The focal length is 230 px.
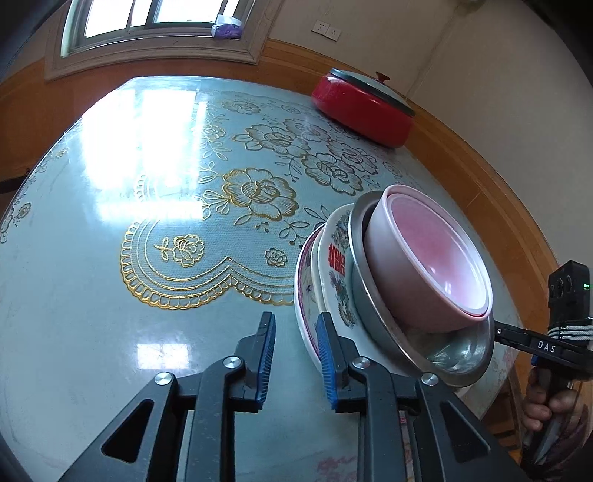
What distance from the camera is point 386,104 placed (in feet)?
1.512

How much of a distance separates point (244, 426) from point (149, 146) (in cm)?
33.6

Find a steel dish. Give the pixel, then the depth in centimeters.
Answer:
(374, 326), 12.1 centimeters

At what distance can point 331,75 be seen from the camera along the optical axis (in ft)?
1.568

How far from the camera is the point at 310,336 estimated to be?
13.5cm

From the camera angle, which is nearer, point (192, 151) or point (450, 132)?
point (192, 151)

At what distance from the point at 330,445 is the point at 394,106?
0.688 meters

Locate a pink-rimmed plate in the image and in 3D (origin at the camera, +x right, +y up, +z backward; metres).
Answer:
(302, 293), at (0.005, -0.022, -0.150)

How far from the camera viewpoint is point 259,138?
0.334 m

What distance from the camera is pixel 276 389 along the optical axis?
0.461 ft

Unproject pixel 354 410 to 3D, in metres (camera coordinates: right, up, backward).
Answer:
(0.021, -0.053, -0.065)

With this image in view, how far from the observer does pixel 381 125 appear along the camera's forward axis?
501 millimetres

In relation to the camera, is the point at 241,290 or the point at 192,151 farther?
the point at 192,151

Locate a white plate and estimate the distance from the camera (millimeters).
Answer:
(333,274), 143 millimeters

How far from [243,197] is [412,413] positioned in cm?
23.8

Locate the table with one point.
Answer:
[111, 297]

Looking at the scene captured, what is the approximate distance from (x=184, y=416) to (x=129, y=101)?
568 mm

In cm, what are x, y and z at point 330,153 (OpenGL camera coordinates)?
(6.6, 19.6, -38.7)

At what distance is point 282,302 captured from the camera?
18.3cm

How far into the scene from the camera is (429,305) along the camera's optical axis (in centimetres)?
11.0
